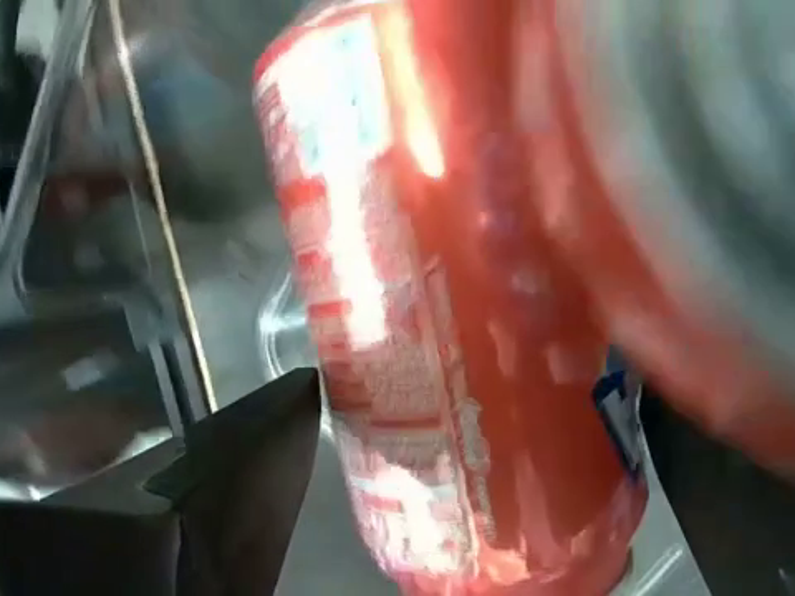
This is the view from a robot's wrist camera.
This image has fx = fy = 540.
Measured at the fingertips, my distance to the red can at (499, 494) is 3.1 centimetres.
